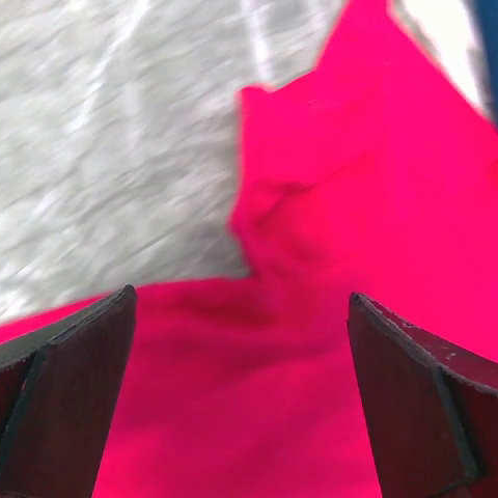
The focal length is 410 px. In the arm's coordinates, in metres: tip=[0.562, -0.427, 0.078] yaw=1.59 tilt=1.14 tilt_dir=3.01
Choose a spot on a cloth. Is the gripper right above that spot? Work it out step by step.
Cloth: pixel (239, 404)
Spot straight below the gripper: (214, 309)
Error right in the image ≈ 0.014 m
Error up in the image ≈ -0.042 m
Image right, in the arm's axes = (cos(yaw), sin(yaw)) = (cos(1.59), sin(1.59)) = (-0.019, 1.000)
Image up, in the arm's axes = (-sin(yaw), cos(yaw)) = (-1.000, -0.019)
Move = error right × image right + error up × image up = 0.014 × (-0.019, 1.000) + (-0.042) × (-1.000, -0.019) = (0.042, 0.015) m
Goal = tip + move = (0.562, -0.427) + (0.042, 0.015) = (0.604, -0.412) m
Length of the move = √(0.042² + 0.015²) = 0.045 m
Lined up (within 0.02 m)? 0.045 ≥ 0.02, so no
